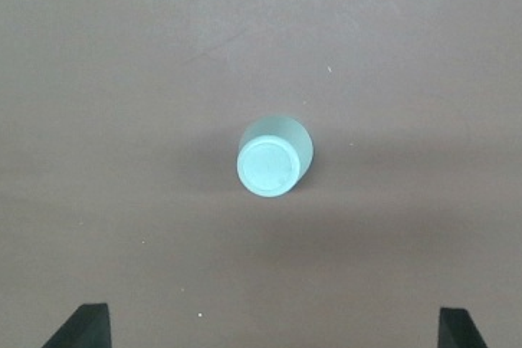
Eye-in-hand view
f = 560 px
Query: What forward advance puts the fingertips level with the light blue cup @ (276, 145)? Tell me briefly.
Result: Around 0.33 m forward.
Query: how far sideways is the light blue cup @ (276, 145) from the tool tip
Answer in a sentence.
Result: It's 0.02 m to the left.
